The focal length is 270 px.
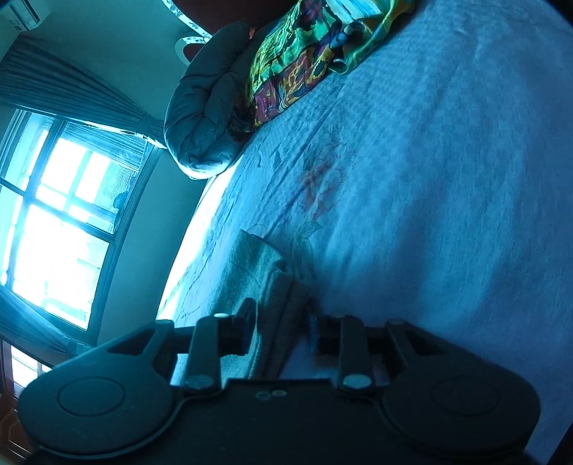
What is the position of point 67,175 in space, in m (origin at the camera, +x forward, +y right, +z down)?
(1.629, -1.768, -0.564)

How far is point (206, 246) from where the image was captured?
54.5 centimetres

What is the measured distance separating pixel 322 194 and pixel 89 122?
191.8 cm

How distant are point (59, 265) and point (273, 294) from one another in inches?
92.32

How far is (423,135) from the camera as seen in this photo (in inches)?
4.62

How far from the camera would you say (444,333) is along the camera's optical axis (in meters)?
0.08

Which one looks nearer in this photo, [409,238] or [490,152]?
[490,152]

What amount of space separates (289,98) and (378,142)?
295mm

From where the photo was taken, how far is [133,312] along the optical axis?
65.31 inches

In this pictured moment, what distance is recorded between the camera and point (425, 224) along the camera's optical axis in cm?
10.2

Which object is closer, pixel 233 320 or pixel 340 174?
pixel 233 320

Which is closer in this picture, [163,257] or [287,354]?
[287,354]

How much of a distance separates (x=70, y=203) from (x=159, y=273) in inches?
39.61

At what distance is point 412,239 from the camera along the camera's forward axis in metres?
0.11

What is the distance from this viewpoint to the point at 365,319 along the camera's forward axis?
114 millimetres

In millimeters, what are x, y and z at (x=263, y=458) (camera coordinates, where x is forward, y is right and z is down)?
(36, -3, 38)

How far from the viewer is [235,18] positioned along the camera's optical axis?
0.70 meters
